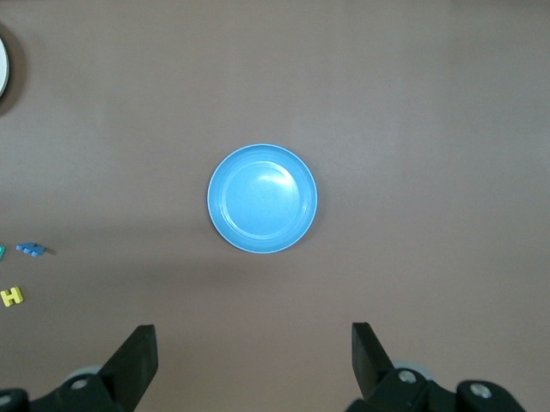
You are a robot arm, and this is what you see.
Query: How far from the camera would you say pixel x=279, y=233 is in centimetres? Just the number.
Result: 61.8
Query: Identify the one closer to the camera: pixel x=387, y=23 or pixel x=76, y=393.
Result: pixel x=76, y=393
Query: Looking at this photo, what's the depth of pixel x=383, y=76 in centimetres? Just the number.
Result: 60.7
